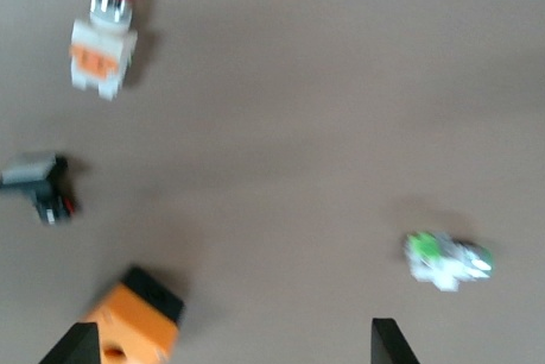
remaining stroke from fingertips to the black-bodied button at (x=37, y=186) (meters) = 0.215
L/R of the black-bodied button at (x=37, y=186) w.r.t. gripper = left
